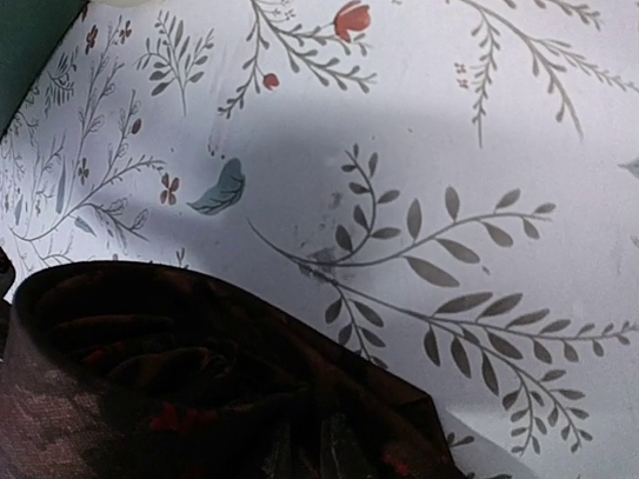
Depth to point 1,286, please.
136 mm
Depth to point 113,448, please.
61 mm
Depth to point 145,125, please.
150 mm
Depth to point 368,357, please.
99 mm
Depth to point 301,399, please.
99 mm
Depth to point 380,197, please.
95 mm
